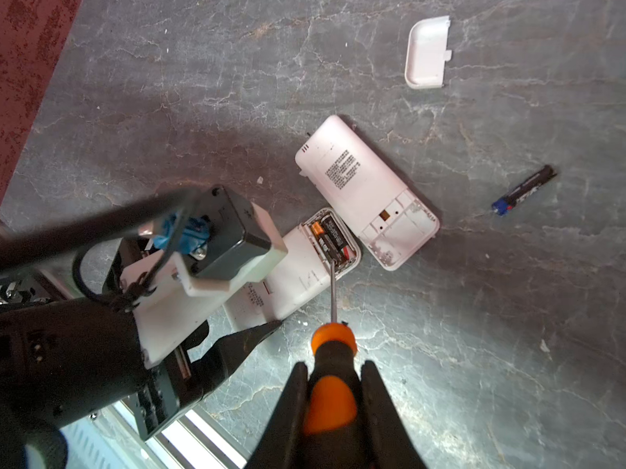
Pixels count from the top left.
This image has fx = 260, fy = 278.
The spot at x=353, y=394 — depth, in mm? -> ~72 millimetres
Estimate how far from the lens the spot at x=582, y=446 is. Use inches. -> ~6.0 inches
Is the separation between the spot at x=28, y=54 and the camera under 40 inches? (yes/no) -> yes
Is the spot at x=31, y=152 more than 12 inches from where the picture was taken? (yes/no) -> yes
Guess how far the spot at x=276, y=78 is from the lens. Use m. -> ~0.276 metres
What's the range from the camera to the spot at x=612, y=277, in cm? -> ~15.4 centimetres
